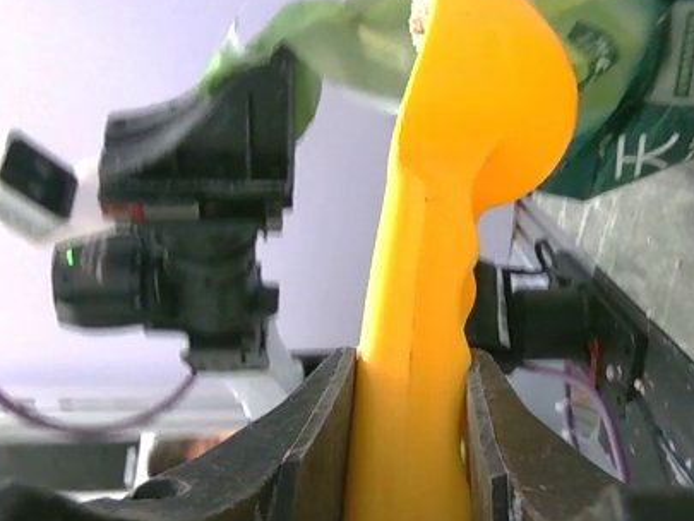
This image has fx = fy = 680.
The z-distance from the camera to point (461, 88) is 16 centimetres.
Measured in 3D, the distance from point (79, 503) to point (12, 391) is 96 centimetres.
Subtracting the depth of point (67, 235) from that of point (112, 45) gives 38 centimetres.
Point (571, 151) appears at a camera distance of 32 centimetres.
